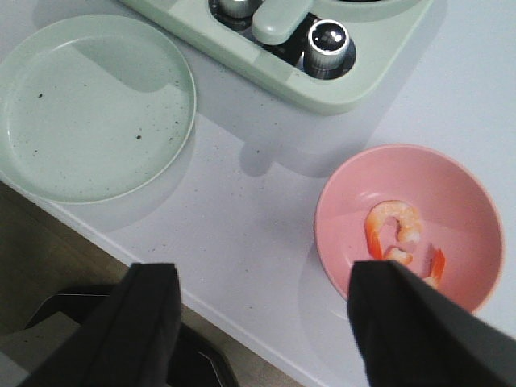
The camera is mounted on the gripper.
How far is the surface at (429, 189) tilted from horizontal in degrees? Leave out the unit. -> 62
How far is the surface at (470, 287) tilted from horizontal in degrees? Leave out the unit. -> 70
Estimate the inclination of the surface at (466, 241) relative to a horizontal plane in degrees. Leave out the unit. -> 63
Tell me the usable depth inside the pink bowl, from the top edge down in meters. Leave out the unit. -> 0.05
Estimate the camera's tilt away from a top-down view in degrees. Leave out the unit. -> 15
